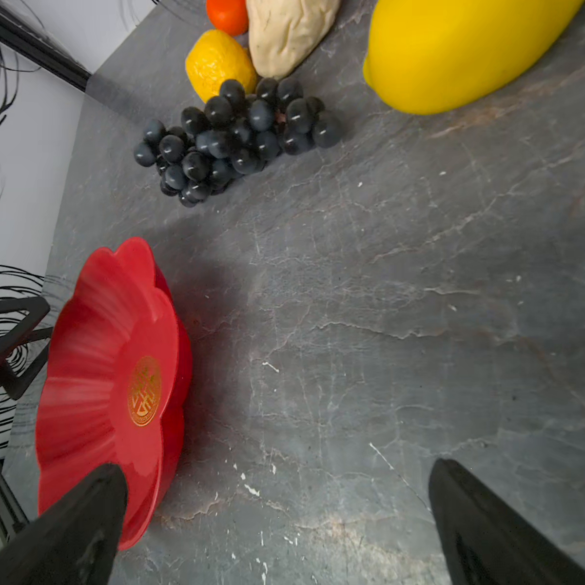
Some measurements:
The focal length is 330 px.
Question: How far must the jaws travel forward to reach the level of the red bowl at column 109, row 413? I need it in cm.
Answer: 18.8 centimetres.

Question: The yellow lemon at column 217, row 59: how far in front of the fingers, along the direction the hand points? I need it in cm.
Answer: 24.0 centimetres.

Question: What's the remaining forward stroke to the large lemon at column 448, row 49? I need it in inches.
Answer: 3.8 inches.

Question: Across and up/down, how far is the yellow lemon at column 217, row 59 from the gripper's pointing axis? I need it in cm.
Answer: 4.9 centimetres to the left / 12.5 centimetres up.

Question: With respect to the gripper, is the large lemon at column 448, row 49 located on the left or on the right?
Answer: Right.

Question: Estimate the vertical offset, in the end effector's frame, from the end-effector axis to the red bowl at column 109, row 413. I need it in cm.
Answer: 17.0 centimetres down.

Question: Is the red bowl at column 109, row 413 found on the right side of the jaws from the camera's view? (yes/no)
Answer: No.

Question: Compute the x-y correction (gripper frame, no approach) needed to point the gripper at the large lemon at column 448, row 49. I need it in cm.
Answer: 6.8 centimetres to the right / 11.0 centimetres up.

